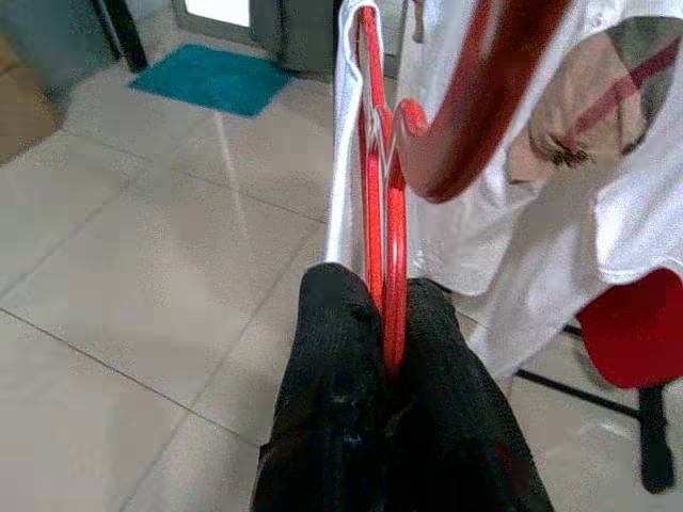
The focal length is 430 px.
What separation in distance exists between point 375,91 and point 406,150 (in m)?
0.07

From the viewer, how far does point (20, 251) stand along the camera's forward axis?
3.340 feet

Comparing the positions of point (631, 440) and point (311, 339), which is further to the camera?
point (631, 440)

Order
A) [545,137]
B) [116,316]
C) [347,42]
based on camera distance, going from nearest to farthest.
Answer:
1. [347,42]
2. [545,137]
3. [116,316]

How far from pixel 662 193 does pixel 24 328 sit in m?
1.11

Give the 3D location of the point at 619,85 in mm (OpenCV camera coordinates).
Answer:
(215, -127, 328)

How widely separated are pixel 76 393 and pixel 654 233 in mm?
953

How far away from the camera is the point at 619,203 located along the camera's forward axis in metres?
0.40

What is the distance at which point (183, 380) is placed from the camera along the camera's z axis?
837mm

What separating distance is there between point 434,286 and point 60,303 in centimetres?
106.8

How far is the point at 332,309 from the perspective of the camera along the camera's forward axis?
71 mm

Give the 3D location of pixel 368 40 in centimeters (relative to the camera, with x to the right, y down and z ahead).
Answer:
(0.9, -7.1, 14.5)

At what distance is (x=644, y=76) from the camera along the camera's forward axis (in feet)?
1.03

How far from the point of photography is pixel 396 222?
0.07 metres

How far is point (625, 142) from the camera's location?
34.8cm

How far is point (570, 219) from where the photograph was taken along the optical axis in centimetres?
49.3

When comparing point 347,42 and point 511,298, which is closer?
point 347,42
